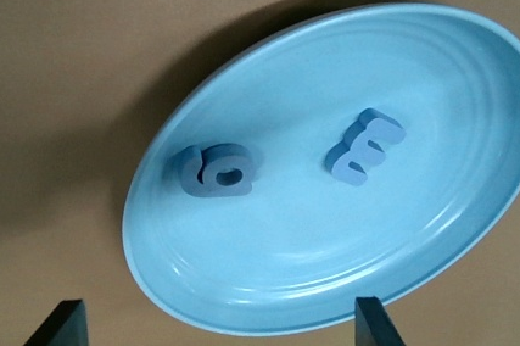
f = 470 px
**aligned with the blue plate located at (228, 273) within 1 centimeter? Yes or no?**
No.

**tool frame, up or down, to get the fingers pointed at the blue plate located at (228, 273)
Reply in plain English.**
For pointing at the blue plate located at (228, 273), the required vertical shift in the end effector's frame is down.

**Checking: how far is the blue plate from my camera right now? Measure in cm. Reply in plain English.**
In camera coordinates, the blue plate has a depth of 24.4 centimeters.

